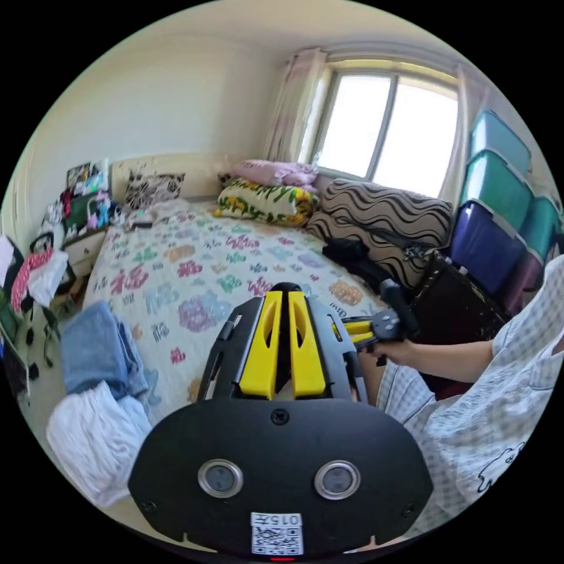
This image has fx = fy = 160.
Looking at point (419, 306) and point (157, 394), what sits nearer the lens is point (157, 394).
In the real scene, point (282, 242) and point (361, 265) are separated by 23.9 inches, point to point.
Measured from the camera, point (361, 265) is 40.7 inches away.
As the crow flies, point (222, 212) to point (419, 306) is 70.9 inches.
From the lens, point (143, 348) is about 16.6 inches away.
Looking at point (236, 157) and point (282, 242), the camera sits closer to point (282, 242).
Measured from the camera, point (222, 212) is 58.3 inches away.
